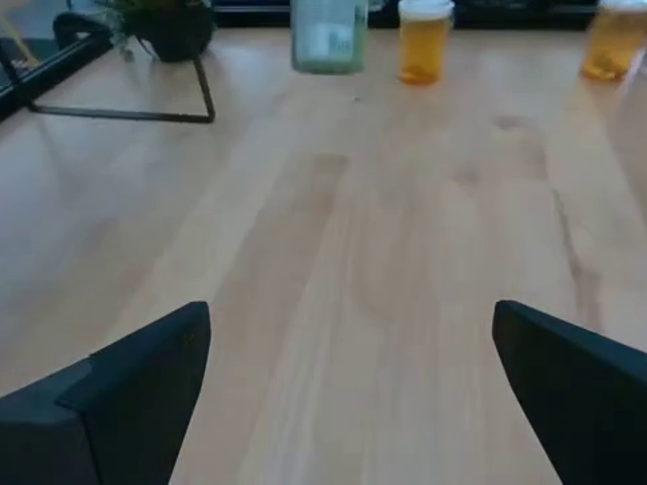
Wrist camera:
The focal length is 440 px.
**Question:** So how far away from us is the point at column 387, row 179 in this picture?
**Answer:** 12.1 in

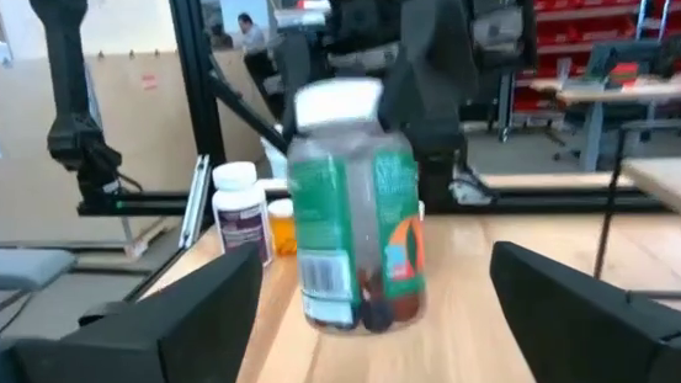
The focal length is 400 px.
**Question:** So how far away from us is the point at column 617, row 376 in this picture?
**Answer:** 2.6 in

